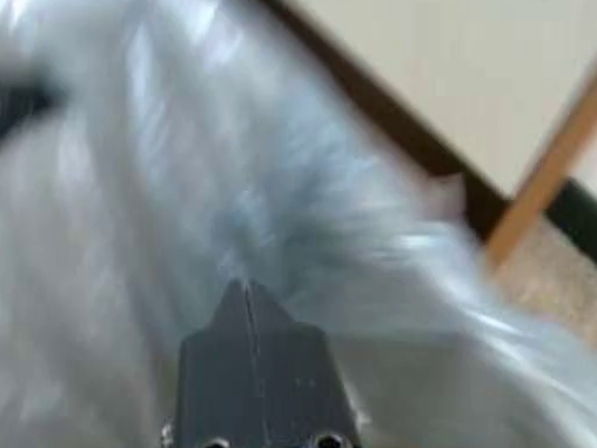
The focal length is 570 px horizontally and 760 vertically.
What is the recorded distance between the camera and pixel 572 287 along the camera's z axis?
0.703 meters

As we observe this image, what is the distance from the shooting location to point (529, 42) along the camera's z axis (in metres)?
0.309

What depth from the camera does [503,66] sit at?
1.061 feet

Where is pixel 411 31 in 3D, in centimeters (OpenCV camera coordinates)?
(6.3, -8.3, 34.9)

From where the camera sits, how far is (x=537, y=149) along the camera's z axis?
13.09 inches

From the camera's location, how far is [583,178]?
0.728m

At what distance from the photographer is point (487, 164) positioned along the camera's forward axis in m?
0.357

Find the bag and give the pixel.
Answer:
[51, 303]

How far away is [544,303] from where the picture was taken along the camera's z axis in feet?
2.226

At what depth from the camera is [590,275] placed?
2.355 feet
